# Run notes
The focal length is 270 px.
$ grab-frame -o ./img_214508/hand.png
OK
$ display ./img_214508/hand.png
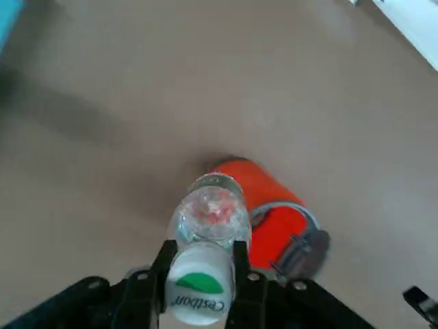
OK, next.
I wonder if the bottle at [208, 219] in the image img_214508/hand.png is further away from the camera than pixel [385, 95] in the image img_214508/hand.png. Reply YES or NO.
NO
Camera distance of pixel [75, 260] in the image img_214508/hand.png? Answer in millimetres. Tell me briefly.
I'd say 564 mm.
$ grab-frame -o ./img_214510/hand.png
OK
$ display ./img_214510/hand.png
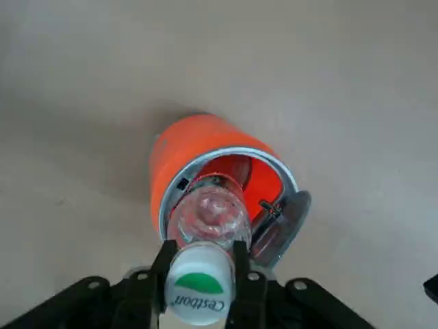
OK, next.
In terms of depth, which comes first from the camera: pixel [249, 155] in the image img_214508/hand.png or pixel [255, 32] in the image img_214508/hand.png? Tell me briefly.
Pixel [255, 32] in the image img_214508/hand.png sits closer.
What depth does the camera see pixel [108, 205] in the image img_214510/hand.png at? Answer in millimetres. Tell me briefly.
Roughly 472 mm.
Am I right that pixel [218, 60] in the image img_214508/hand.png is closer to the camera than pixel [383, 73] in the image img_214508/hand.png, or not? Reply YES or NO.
YES
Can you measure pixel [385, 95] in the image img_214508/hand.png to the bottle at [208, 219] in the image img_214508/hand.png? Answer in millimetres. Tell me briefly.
Around 642 mm.
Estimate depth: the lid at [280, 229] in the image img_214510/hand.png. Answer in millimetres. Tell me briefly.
The depth is 275 mm.
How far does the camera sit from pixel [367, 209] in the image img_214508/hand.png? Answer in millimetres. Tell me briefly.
Close to 727 mm.
